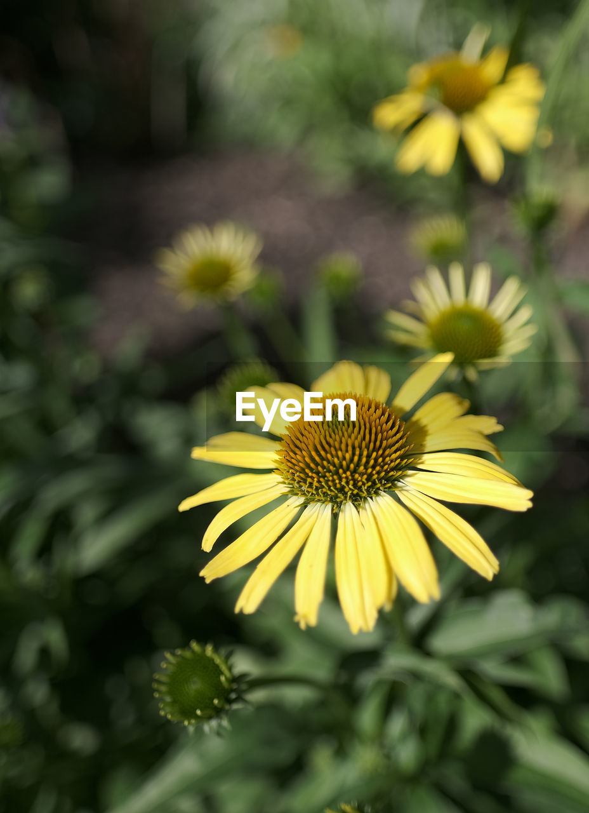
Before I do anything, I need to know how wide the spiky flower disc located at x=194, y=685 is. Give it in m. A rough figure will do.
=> 0.02 meters
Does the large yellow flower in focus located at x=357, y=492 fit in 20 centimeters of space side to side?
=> Yes
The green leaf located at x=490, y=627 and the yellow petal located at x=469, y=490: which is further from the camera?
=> The green leaf
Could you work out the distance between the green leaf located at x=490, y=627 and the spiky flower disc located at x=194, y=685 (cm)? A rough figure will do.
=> 10 centimeters
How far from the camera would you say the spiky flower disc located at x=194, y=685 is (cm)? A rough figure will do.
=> 24 centimeters
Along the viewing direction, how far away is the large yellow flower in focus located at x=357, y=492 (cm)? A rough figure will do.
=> 24 centimeters
